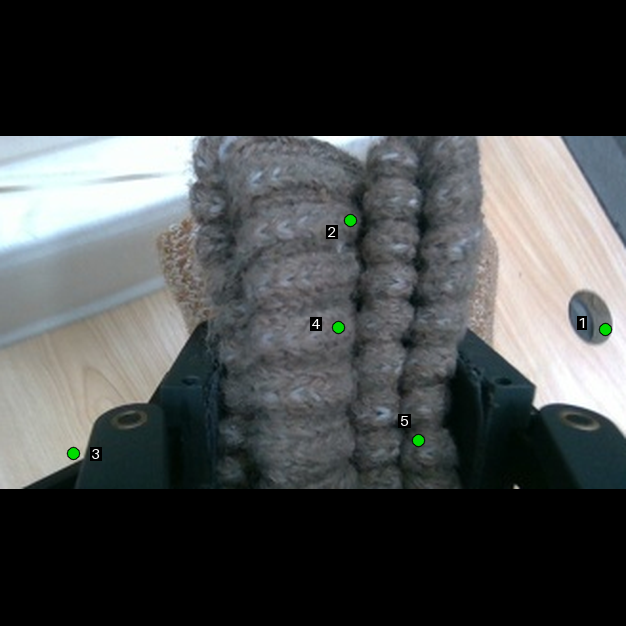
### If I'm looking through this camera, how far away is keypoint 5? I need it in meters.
0.078 metres

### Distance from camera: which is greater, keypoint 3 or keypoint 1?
Keypoint 1

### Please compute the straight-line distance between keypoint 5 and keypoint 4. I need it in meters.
0.027 metres

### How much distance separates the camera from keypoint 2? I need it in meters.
0.076 metres

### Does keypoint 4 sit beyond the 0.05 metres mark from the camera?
Yes

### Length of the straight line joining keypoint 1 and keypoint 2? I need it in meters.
0.398 metres

